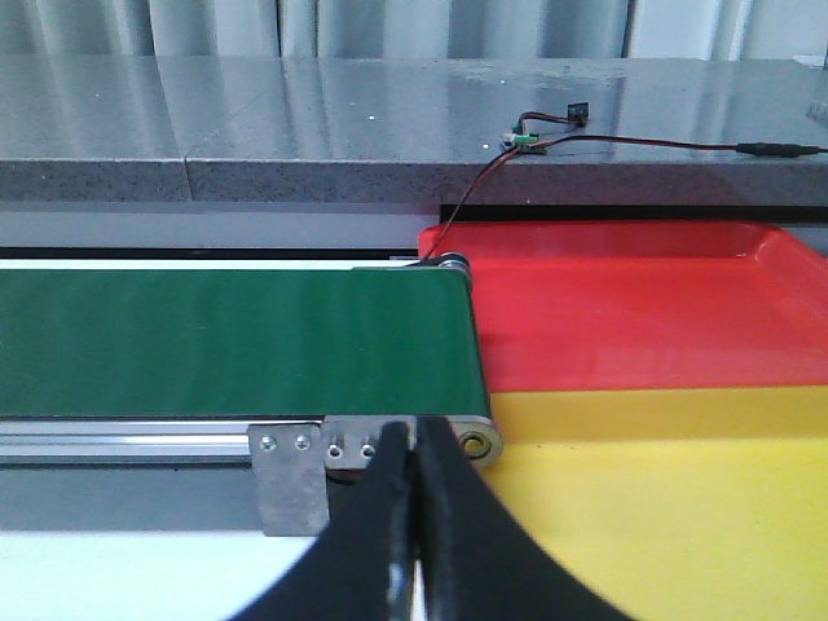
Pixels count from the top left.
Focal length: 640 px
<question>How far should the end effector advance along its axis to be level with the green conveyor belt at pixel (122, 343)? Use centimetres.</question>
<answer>I'd say 21.0 cm.</answer>
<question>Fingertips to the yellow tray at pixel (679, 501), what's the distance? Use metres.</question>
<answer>It measures 0.264 m.</answer>
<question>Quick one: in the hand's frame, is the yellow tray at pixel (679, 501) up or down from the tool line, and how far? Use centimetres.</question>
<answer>The up/down move of the end effector in its own frame that lines it up with the yellow tray at pixel (679, 501) is 14.4 cm down.</answer>
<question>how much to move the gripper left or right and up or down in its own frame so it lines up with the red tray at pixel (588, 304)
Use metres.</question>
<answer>The in-plane displacement from the gripper axis to the red tray at pixel (588, 304) amounts to 0.137 m to the right and 0.115 m down.</answer>
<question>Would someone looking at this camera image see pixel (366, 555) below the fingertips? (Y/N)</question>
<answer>Y.</answer>
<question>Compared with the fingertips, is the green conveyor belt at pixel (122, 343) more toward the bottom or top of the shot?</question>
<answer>The green conveyor belt at pixel (122, 343) is closer to the top edge than the fingertips.</answer>
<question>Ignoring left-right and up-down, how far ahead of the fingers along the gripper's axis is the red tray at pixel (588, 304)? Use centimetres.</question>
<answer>About 38.0 cm along the axis.</answer>
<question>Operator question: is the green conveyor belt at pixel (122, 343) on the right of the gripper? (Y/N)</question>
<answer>N</answer>
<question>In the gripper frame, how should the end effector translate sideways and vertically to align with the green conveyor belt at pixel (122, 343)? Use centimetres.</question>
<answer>Move the gripper 15.7 cm to the left and 7.2 cm down.</answer>
